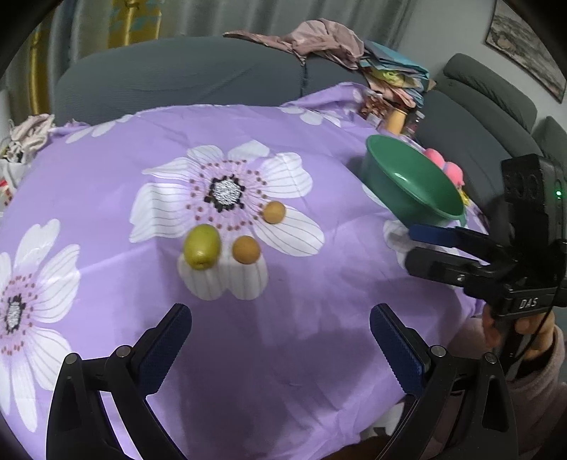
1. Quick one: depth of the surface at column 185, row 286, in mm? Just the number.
163
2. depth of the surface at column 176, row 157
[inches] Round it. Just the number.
10
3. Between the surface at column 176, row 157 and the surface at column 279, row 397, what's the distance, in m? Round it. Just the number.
0.30
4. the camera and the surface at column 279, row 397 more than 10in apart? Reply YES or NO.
NO
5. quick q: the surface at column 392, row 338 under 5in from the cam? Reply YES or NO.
YES
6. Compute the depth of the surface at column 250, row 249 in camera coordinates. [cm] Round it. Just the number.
20
